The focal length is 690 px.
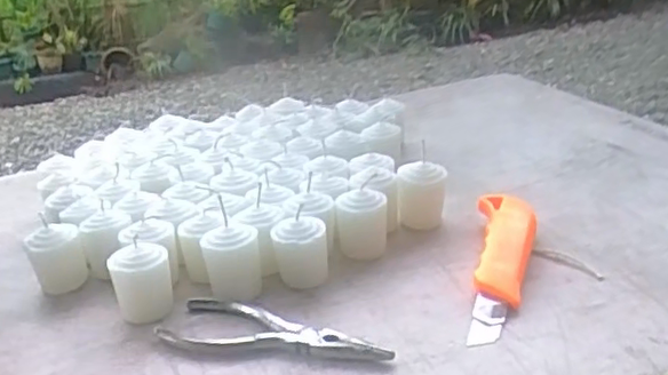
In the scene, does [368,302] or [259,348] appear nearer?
[259,348]

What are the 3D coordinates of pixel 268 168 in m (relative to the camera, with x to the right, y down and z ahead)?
(-0.055, -0.016, 0.579)

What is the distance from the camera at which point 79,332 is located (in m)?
0.451

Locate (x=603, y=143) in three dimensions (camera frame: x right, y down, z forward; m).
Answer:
(0.267, -0.044, 0.685)

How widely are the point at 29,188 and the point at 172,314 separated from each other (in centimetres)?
31.6

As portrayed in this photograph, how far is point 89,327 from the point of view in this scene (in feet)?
1.495

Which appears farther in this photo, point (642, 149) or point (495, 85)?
point (495, 85)

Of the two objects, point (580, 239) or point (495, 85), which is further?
point (495, 85)

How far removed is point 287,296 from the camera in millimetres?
478

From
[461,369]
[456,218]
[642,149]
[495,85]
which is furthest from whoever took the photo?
[495,85]

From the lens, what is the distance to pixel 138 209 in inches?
20.76

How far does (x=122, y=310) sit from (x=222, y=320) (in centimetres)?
7.1

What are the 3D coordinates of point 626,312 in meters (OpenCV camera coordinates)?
(0.179, 0.077, 0.424)

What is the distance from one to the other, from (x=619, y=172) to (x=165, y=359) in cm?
43.1

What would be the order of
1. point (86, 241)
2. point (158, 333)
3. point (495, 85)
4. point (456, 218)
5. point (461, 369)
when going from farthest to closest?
point (495, 85) → point (456, 218) → point (86, 241) → point (158, 333) → point (461, 369)

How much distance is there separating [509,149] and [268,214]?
31.7cm

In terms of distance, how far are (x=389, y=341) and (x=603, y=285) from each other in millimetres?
152

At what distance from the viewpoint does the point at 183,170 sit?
58.9 centimetres

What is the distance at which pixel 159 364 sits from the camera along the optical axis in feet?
1.348

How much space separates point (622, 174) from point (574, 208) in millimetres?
87

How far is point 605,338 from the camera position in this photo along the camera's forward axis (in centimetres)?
40.0

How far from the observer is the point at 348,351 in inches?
15.80

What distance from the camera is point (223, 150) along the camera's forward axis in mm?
630
